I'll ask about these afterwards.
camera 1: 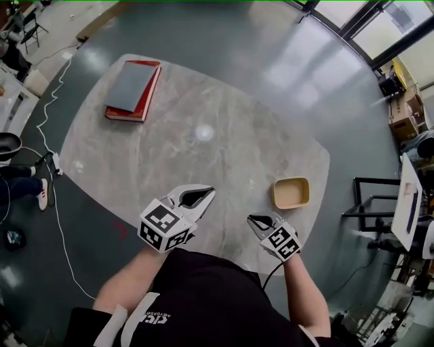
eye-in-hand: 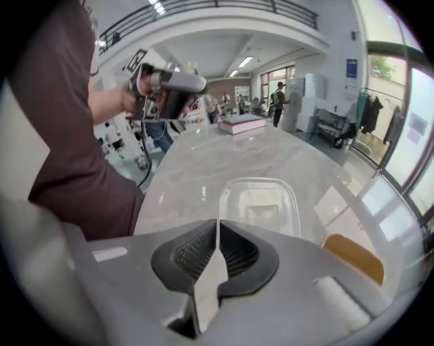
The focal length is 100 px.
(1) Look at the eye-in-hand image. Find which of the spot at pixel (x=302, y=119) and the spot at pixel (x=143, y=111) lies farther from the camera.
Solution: The spot at pixel (x=302, y=119).
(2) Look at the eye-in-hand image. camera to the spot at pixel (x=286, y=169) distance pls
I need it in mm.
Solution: 288 mm.
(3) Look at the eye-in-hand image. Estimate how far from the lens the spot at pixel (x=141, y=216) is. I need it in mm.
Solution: 216 mm.
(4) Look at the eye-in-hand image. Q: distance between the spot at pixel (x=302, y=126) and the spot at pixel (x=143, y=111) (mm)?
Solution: 3550 mm.
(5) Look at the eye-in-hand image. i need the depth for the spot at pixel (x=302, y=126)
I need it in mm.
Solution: 2341 mm.
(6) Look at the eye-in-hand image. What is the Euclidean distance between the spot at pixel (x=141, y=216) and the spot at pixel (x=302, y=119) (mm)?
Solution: 3651 mm.
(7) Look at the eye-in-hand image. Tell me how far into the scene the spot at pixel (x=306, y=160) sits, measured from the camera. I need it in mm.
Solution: 304 mm.
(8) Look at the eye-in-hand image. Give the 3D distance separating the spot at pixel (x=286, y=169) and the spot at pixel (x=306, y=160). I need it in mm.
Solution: 109 mm.
